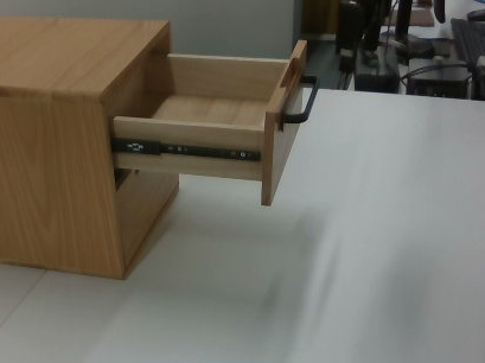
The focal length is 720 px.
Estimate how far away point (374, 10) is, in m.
1.015
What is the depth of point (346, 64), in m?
1.047
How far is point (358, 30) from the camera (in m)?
1.023
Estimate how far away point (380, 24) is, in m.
1.088
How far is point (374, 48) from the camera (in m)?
1.114
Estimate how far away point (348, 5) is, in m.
0.989
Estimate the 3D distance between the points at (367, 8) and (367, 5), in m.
0.006
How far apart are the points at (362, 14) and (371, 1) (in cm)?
2.5
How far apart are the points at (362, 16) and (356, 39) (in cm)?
3.2
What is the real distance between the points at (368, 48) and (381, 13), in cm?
6.8
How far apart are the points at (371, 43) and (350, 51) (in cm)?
10.3
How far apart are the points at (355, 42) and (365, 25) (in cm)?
2.6
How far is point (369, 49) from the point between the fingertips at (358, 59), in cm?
4.3
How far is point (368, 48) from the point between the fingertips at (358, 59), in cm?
4.3
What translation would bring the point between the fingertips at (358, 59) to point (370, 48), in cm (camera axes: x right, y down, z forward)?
2.5, -2.6, 2.4
